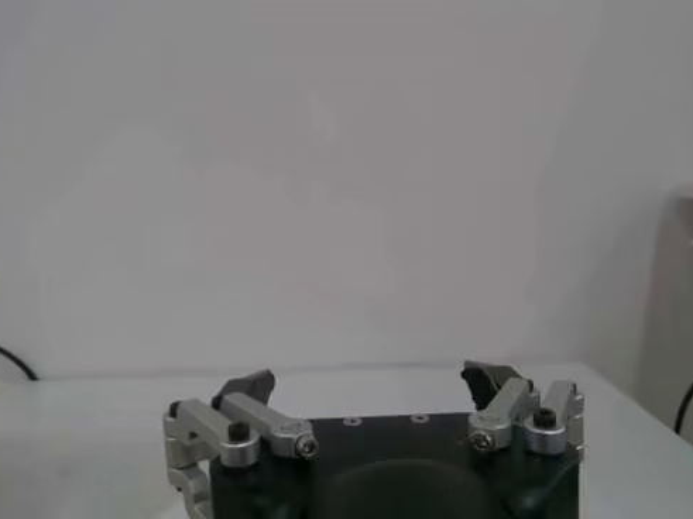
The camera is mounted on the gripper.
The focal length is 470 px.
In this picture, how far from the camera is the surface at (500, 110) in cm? 55.6 cm
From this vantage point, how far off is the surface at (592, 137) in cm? 55.9 cm
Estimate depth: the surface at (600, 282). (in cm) 58.7 cm
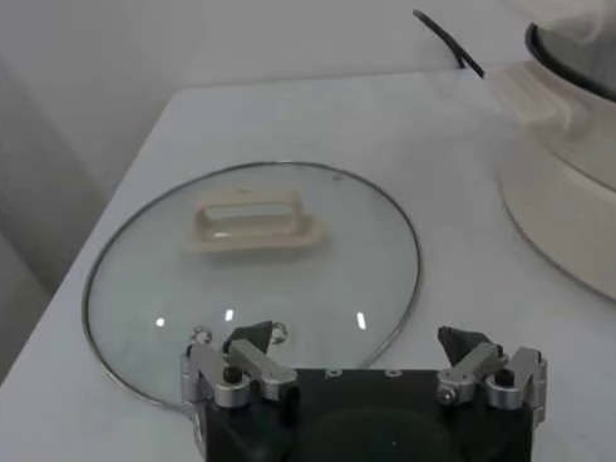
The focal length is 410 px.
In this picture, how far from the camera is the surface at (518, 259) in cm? 32.5 cm
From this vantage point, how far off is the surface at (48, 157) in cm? 69.8 cm
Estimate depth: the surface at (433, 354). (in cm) 27.4 cm
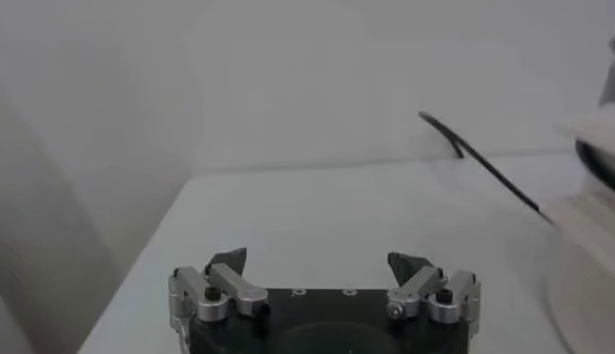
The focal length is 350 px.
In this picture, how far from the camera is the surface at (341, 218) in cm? 41.4 cm
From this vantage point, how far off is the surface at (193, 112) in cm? 51.9 cm
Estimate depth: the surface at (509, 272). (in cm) 32.8 cm
